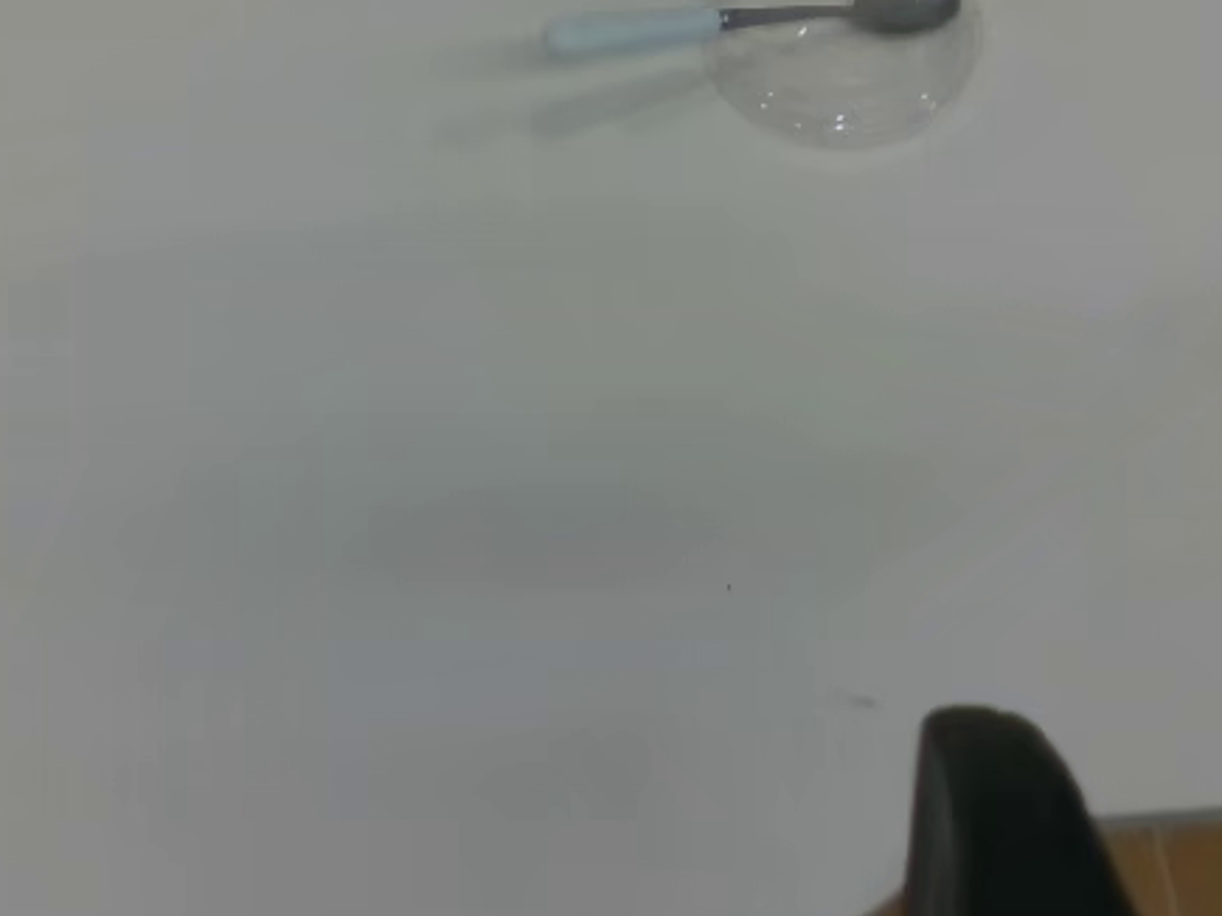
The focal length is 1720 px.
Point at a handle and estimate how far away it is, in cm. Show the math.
Pixel: (650, 29)
Opposite edges: (543, 40), (719, 24)
Size in pixels = sqrt((719 - 543)^2 + (40 - 24)^2) = 177 px
Actual size: about 5.9 cm
Depth = focal length * actual size / size in pixels = 1720 * 5.9 / 177 = 57.3 cm
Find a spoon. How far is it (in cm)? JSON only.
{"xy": [914, 1], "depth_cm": 57.2}
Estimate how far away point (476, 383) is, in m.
0.521
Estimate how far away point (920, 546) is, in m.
0.497
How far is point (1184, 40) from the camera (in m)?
0.571
